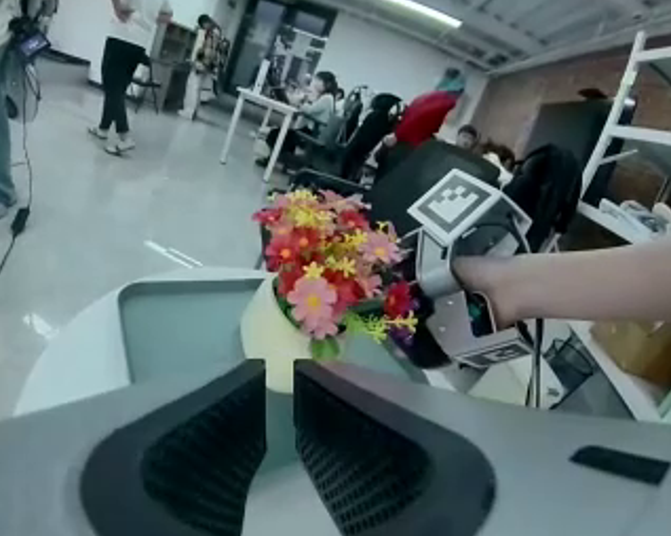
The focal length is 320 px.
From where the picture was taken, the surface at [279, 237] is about 25.5 cm away.
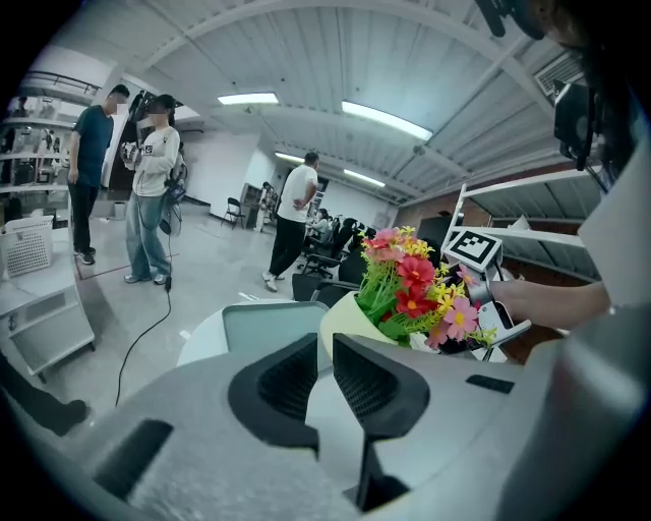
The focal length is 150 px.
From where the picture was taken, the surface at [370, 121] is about 196.5 cm away.
